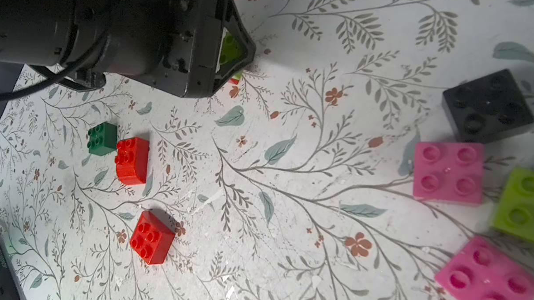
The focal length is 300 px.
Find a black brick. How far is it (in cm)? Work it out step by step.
Location: (487, 105)
Opposite edges: (475, 79), (498, 134)
Size in the image = sqrt((498 - 475)**2 + (134 - 79)**2) = 60 px
Actual size ~ 3.1 cm
Distance from the camera = focal length * actual size / size in the image = 300 * 3.1 / 60 = 15.5 cm
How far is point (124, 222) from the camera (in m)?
0.344
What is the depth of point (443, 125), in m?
0.192
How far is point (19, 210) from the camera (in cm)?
49.4
